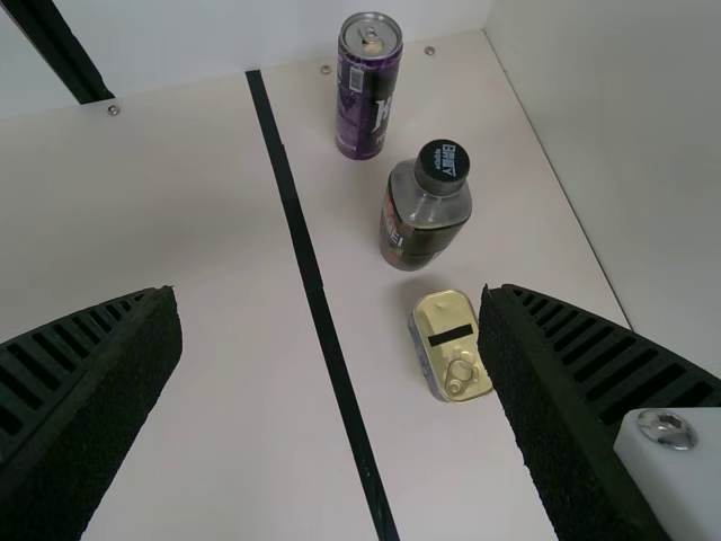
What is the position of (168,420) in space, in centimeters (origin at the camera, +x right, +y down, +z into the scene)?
(-17.8, 13.9, 40.6)

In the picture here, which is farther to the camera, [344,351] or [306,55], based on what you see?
[306,55]

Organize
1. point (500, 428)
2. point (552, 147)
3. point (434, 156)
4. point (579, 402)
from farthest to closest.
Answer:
point (552, 147), point (500, 428), point (434, 156), point (579, 402)

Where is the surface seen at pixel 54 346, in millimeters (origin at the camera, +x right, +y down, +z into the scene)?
(-55, 14, 78)

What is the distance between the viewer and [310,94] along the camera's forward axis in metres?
0.54

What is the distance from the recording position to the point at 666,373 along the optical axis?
76 millimetres

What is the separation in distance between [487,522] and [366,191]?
1.149 feet

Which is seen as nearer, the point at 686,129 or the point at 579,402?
the point at 579,402

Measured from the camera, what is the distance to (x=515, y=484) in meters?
0.41

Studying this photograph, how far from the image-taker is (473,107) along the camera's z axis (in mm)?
549

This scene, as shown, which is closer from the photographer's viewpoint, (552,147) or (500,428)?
(500,428)

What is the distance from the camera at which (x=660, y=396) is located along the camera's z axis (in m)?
0.07

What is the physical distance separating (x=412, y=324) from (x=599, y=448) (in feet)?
1.19

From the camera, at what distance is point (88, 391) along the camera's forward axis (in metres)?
0.07

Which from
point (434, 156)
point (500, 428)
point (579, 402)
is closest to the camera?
point (579, 402)

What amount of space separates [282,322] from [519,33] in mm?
436

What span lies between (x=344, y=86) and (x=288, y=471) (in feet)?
1.17

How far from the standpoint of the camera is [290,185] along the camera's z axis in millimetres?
495

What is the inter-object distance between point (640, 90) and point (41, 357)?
46.5cm

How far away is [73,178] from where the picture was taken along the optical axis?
481 mm

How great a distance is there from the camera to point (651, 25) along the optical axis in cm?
35.9

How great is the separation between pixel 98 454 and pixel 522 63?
59.0 centimetres

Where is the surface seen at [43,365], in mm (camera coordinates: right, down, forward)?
(-54, 16, 74)
